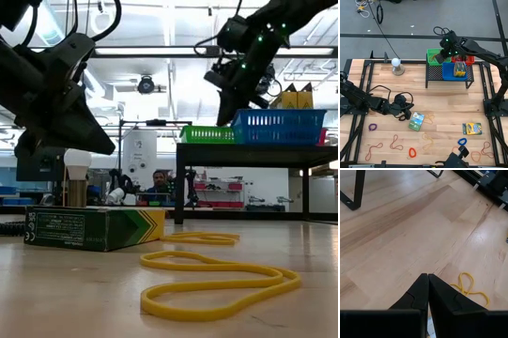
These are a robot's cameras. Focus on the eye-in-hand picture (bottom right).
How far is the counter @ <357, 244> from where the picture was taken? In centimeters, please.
Around 20.9 cm
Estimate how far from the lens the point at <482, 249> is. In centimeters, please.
Around 32.9 cm
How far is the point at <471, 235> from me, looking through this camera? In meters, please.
Around 0.343 m
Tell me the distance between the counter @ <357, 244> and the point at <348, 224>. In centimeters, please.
Around 3.9 cm
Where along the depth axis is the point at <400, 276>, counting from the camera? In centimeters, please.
Around 20.9 cm
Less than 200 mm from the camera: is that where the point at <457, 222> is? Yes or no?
No
